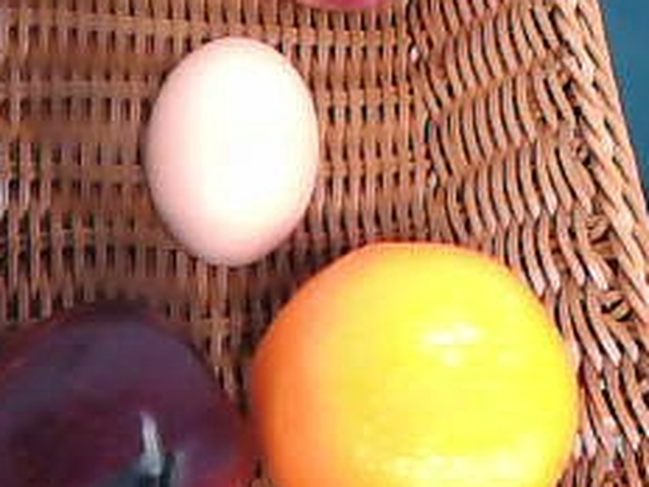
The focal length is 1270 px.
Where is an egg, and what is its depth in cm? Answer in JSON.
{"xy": [230, 146], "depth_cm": 31.1}
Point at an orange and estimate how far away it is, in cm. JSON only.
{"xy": [412, 382], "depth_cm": 27.9}
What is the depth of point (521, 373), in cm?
28.8
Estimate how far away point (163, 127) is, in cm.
31.7
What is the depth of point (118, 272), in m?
0.330
